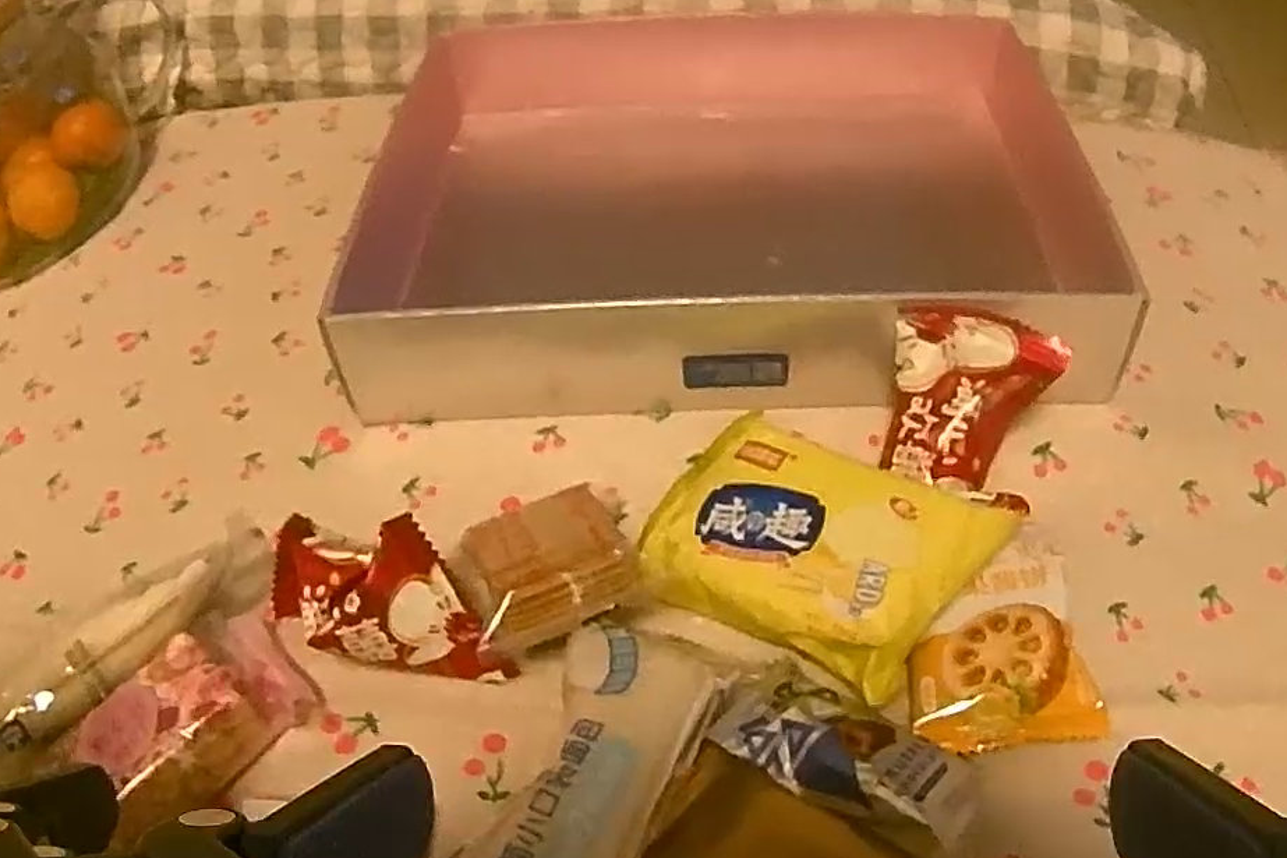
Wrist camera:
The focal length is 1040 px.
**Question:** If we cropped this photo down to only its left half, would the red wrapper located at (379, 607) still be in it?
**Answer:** yes

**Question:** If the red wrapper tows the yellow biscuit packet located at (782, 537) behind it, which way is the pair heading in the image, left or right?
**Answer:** left

